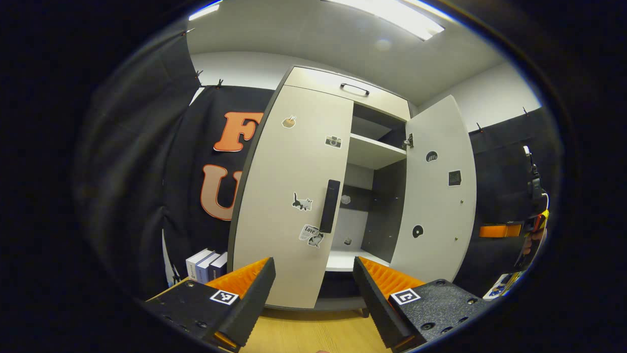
Of point (192,233) and point (323,152), the lower depth value goes to point (323,152).
As for point (431,86) and point (411,142), the farther away is point (431,86).
In this image, the depth of point (384,66) is roughly 59.4 in.
The range from the camera to point (321,212) is 16.1 in.
